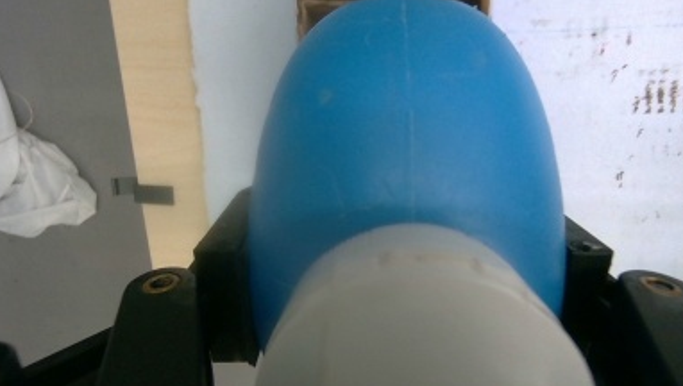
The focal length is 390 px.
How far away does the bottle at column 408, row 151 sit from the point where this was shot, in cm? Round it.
8 cm
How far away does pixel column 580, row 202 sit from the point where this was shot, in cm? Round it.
39 cm
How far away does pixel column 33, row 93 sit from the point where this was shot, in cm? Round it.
104 cm
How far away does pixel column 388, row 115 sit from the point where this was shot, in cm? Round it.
8 cm
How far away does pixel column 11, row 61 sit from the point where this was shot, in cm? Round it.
103 cm
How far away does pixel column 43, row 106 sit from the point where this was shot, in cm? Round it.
105 cm
